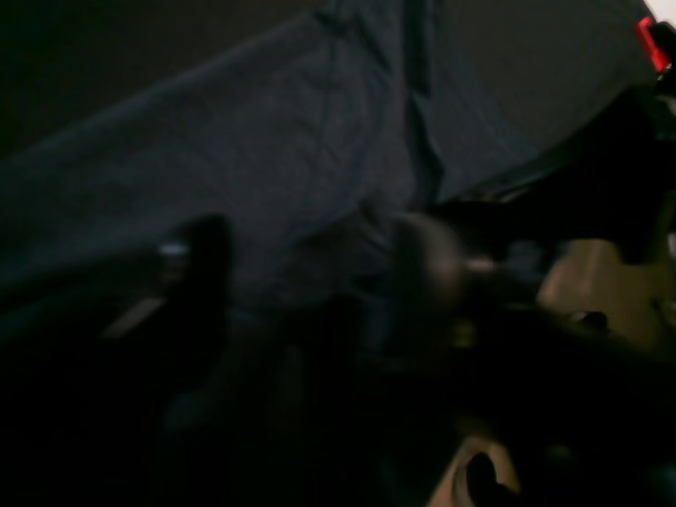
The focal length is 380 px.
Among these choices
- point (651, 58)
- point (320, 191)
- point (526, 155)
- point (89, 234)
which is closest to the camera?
point (89, 234)

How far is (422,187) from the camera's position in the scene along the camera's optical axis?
0.729 ft

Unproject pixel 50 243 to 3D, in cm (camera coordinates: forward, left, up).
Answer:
(13.6, 10.7, 0.4)

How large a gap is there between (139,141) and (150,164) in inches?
0.41

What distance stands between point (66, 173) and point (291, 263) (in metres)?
0.10

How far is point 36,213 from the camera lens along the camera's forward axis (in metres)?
0.14

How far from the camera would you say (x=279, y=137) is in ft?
0.62

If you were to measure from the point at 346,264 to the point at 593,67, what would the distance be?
1.031 ft

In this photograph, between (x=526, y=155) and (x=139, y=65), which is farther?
(x=526, y=155)

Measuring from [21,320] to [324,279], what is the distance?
0.12 m

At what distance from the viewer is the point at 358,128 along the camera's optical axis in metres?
0.21

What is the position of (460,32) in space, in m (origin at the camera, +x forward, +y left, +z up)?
(0.259, -0.081, 0.147)

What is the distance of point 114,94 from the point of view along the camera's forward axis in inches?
6.11

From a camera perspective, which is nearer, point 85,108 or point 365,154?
point 85,108

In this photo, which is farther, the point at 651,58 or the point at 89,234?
the point at 651,58

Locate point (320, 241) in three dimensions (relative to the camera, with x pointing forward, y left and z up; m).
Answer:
(0.188, 0.009, 0.006)

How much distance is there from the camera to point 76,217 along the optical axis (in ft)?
0.47

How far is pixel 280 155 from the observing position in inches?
7.36

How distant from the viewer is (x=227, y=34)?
7.12 inches

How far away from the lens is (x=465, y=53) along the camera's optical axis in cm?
25.9

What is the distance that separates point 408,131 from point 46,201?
180 millimetres

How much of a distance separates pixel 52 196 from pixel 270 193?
0.285ft

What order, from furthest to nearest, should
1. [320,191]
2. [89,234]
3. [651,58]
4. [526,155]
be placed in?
[651,58] → [526,155] → [320,191] → [89,234]
